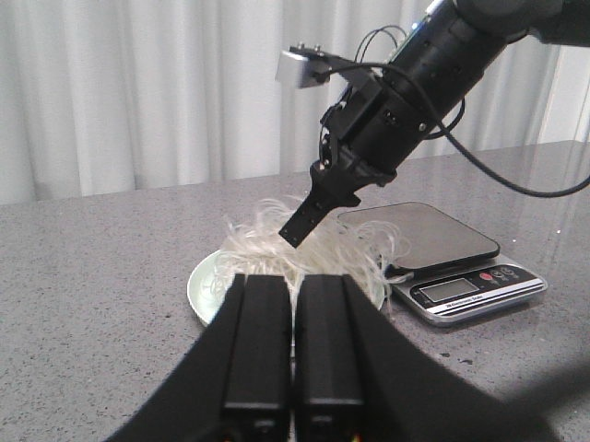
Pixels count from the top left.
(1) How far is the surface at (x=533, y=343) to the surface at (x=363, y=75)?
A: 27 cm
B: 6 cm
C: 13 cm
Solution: A
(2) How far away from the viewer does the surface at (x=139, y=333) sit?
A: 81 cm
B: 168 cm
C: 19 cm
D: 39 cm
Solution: D
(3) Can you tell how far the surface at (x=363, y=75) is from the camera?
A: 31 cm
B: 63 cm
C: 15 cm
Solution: A
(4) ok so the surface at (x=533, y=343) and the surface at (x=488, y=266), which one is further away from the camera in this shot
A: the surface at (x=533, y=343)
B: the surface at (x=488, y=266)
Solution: B
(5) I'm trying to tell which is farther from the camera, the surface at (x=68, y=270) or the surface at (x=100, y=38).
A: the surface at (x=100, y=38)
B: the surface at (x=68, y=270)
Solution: A
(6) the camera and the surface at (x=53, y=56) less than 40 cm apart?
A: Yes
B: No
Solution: B
